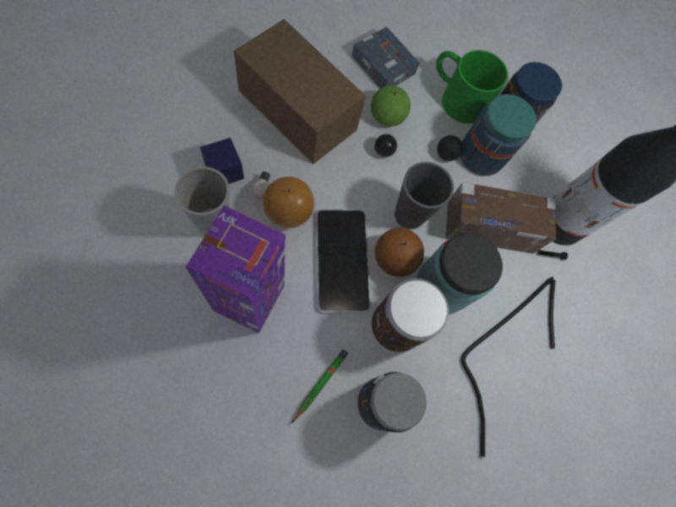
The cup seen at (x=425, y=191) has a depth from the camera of 685 mm.
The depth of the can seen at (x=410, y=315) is 549 mm.
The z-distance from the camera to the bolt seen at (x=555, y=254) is 709 mm.
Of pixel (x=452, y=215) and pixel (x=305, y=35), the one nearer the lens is pixel (x=452, y=215).
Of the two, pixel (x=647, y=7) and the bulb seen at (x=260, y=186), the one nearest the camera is the bulb seen at (x=260, y=186).
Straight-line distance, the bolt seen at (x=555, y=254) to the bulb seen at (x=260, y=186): 445 mm.
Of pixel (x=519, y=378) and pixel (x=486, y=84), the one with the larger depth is pixel (x=486, y=84).
